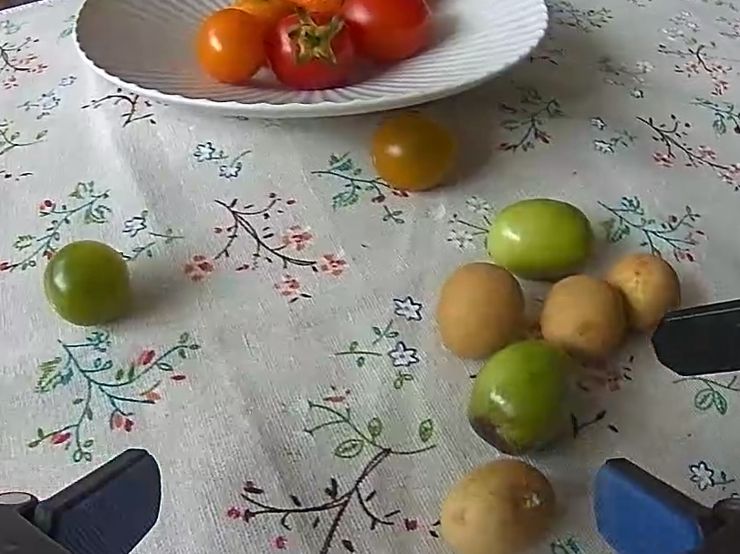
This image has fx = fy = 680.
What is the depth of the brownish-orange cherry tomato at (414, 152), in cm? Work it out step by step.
Real size ~ 3.0 cm
Opposite edges: (370, 152), (457, 152)
Size in pixels = 457 - 370 = 87 px
Distance from the camera = focal length * real size / size in pixels = 680 * 3.0 / 87 = 23.4 cm
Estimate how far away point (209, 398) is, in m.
0.176
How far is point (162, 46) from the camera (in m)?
0.262
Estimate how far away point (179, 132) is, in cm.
25.2
